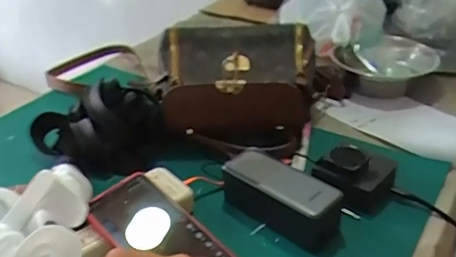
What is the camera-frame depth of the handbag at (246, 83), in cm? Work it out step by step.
Opposite edges: (161, 91), (311, 91)
Actual span parallel to the image plane: about 20.3 cm
Apparent span = 311 - 161 = 150 px
Focal length: about 480 px
Distance from the camera = focal length * actual span / apparent span = 480 * 20.3 / 150 = 65.0 cm
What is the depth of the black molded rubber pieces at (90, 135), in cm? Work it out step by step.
Opposite edges: (30, 131), (167, 131)
Actual span parallel to the image plane: about 17.6 cm
Apparent span = 167 - 30 = 137 px
Distance from the camera = focal length * actual span / apparent span = 480 * 17.6 / 137 = 61.7 cm
